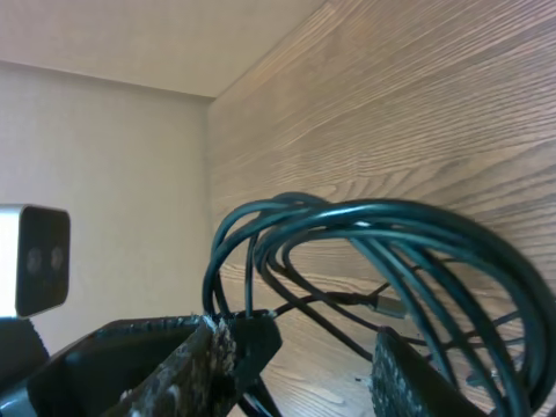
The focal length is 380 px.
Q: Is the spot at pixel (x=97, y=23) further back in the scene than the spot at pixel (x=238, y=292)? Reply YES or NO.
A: NO
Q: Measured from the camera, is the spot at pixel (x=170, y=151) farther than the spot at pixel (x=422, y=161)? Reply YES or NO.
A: YES
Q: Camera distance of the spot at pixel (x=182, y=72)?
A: Roughly 731 millimeters.
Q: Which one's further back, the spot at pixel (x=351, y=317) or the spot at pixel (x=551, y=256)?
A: The spot at pixel (x=351, y=317) lies farther out.
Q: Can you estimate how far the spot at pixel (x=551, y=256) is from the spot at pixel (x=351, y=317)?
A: Straight line: 238 millimeters.
